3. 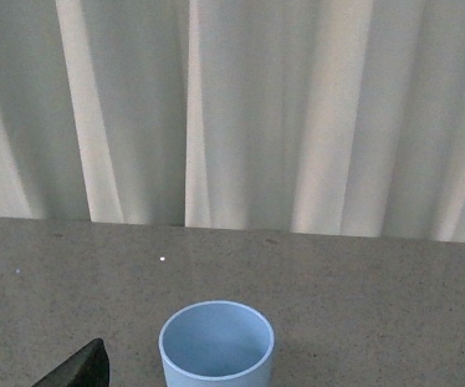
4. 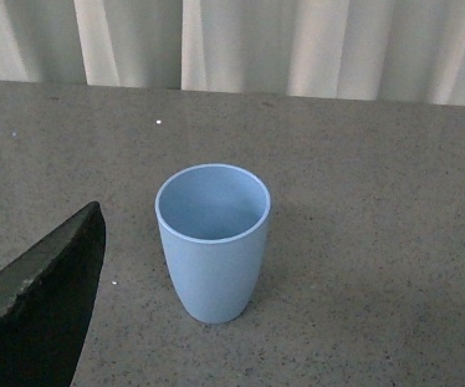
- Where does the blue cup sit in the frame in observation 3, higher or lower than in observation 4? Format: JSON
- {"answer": "lower"}
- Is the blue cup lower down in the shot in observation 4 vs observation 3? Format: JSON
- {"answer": "no"}
